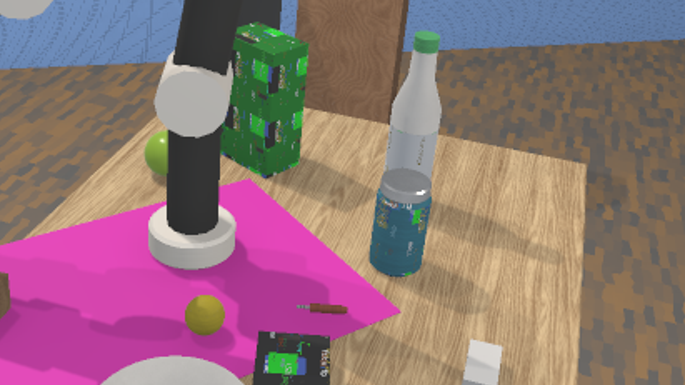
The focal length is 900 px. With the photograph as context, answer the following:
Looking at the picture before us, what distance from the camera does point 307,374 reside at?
2.737 feet

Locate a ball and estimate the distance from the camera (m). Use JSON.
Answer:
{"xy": [204, 315], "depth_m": 0.885}

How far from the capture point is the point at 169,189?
0.98 meters

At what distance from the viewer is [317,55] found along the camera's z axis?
2393 millimetres

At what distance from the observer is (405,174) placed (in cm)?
99.9

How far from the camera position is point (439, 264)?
3.462ft

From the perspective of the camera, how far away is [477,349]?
90.2cm

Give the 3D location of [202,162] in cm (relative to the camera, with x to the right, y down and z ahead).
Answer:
(-14.8, -3.2, 95.1)

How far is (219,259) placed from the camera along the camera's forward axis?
1004 millimetres

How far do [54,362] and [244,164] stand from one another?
1.382ft

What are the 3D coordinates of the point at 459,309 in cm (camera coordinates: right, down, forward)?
(12.6, 12.5, 98.6)

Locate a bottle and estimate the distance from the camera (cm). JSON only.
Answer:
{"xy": [415, 110], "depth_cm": 106.6}

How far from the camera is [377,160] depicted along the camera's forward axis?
1.25 m
